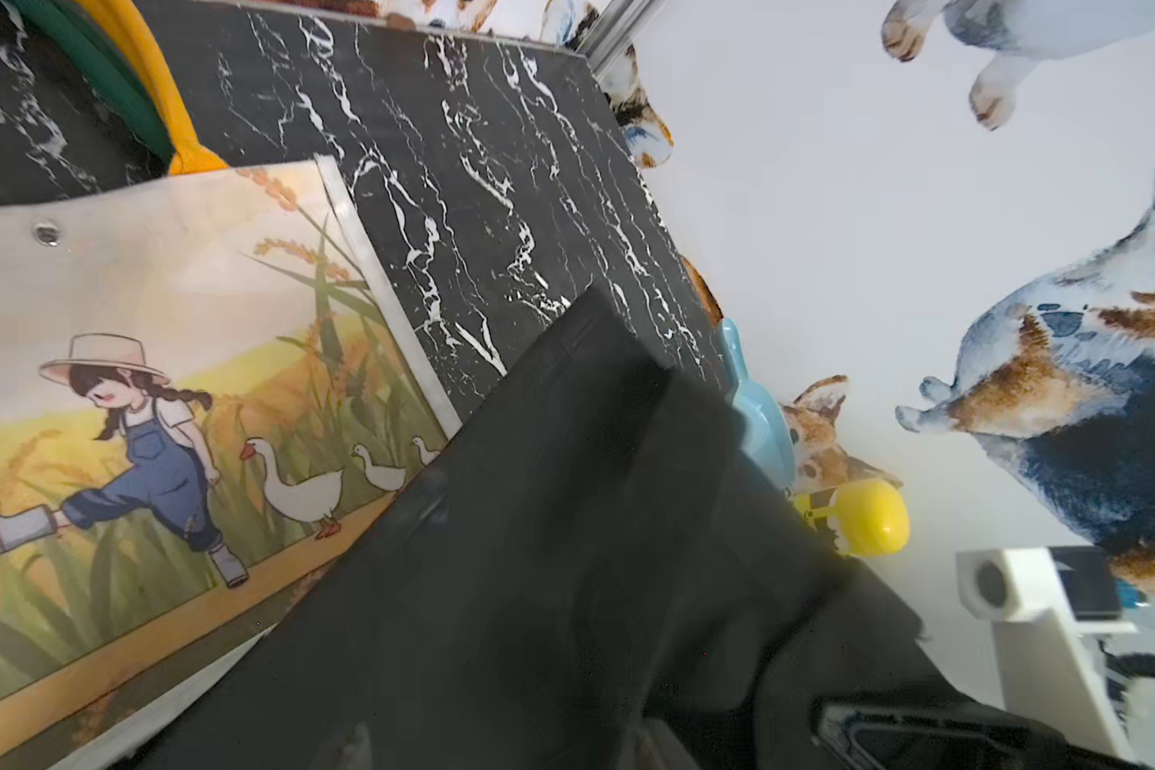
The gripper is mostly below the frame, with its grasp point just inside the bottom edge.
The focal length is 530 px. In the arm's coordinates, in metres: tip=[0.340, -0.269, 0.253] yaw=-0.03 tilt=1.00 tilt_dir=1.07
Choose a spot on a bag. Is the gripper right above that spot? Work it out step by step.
Bag: at (104, 407)
Spot straight below the gripper: (254, 702)
Error right in the picture: about -0.088 m
Error up in the picture: about 0.126 m
Picture right, in the arm's axes = (cos(yaw), sin(yaw)) = (cos(-0.03), sin(-0.03)) = (1.000, -0.030)
Picture up, in the arm's axes = (-sin(yaw), cos(yaw)) = (0.030, 1.000)
Move = error right * picture right + error up * picture up = -0.088 * (1.000, -0.030) + 0.126 * (0.030, 1.000) = (-0.084, 0.129) m
New position = tip + move = (0.340, -0.269) + (-0.084, 0.129) = (0.256, -0.140) m
Distance to move = sqrt((-0.084)^2 + 0.129^2) = 0.154 m
Lined up (within 0.02 m)? 0.154 >= 0.02, so no
